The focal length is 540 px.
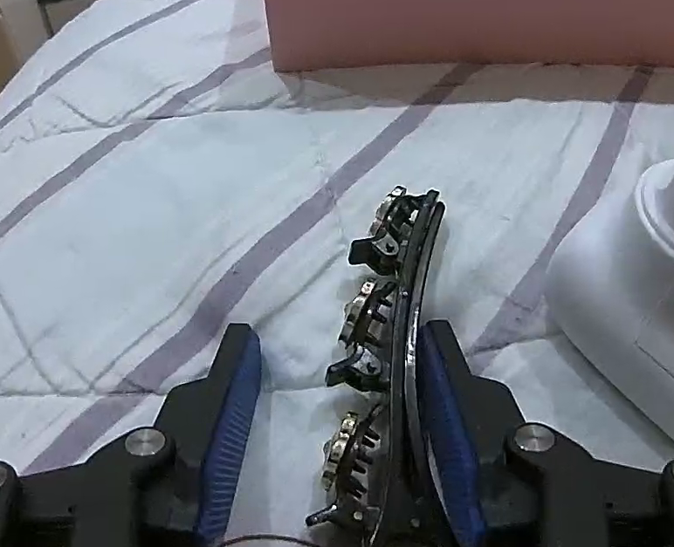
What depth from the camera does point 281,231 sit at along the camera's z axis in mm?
139

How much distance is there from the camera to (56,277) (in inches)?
5.15

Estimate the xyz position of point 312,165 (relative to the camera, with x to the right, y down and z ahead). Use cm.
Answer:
(-0.7, -3.1, 15.3)

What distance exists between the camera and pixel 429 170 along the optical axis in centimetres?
15.0

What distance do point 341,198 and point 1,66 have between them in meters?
1.014

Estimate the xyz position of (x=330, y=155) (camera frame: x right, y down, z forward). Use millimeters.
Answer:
(-2, -34, 155)

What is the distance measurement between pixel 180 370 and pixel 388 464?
0.050 metres

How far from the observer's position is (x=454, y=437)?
0.275 ft

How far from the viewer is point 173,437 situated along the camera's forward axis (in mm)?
81

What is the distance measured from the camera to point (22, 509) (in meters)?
0.064

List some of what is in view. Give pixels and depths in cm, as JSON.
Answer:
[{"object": "white plug adapter", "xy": [665, 300], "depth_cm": 8.8}]

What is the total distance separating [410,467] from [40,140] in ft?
0.519

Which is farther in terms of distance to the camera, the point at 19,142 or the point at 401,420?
the point at 19,142

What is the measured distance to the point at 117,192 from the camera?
0.485 ft

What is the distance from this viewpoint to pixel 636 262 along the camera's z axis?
0.306 feet

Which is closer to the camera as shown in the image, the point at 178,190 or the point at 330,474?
the point at 330,474

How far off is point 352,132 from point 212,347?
0.080 metres

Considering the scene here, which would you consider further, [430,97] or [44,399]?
[430,97]
